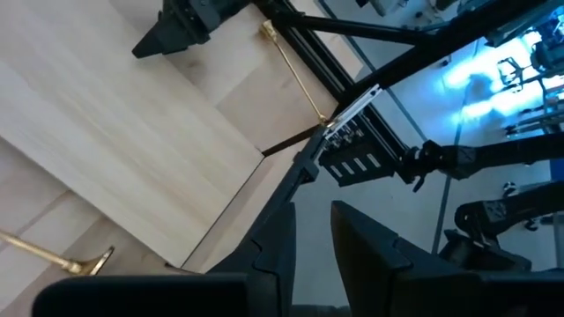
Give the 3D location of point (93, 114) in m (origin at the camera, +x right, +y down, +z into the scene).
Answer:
(-0.224, -0.056, 0.332)

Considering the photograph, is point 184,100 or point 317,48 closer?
point 184,100

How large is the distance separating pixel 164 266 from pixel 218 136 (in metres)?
0.19

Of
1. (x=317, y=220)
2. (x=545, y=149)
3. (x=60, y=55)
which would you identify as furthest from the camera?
(x=317, y=220)

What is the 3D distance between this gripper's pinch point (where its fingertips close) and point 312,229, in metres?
1.57

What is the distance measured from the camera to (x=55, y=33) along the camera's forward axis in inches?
12.94

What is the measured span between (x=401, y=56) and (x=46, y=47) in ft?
1.77

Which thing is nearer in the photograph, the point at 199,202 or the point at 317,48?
the point at 199,202

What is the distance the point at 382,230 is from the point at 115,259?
1.181 feet

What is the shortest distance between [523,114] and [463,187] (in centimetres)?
231.4

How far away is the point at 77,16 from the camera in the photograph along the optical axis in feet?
1.14

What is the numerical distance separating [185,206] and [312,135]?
0.942 ft

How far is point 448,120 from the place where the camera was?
3146 millimetres

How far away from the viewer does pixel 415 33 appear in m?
0.50

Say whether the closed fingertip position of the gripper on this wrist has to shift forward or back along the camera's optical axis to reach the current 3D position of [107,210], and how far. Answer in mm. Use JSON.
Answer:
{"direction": "forward", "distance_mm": 222}

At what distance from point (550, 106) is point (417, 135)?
281.0 centimetres

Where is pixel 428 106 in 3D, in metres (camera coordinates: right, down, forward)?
(1.489, -0.563, 2.924)

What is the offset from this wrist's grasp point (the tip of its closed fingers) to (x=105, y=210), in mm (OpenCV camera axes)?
(-219, 39, 220)

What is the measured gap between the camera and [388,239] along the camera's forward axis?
0.07 m

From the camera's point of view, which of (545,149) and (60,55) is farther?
(545,149)

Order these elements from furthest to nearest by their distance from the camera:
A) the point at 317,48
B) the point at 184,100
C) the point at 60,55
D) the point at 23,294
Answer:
the point at 317,48
the point at 184,100
the point at 60,55
the point at 23,294

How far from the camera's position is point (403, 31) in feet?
1.66

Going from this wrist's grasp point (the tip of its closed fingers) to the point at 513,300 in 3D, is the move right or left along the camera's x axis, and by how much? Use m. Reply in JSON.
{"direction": "right", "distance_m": 0.018}

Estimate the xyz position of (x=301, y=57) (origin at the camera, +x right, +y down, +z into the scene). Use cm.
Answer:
(3.9, -23.0, 63.1)

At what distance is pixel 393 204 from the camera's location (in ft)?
6.93

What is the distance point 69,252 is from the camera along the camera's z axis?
315 mm

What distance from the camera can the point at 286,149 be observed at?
0.54 m
